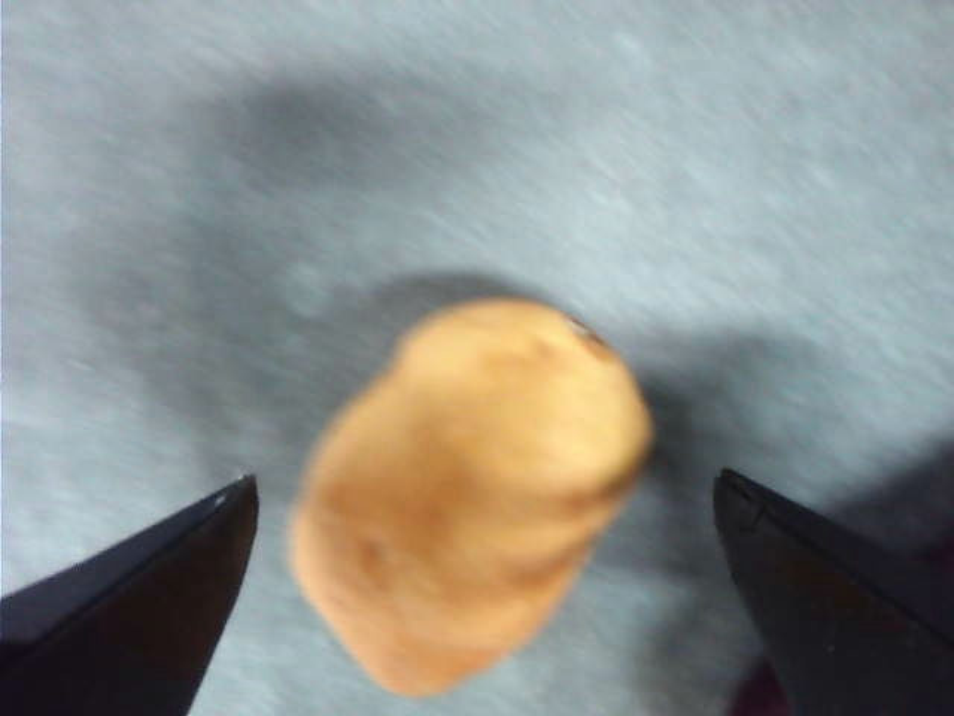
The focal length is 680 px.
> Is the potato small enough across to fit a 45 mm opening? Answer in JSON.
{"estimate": false}
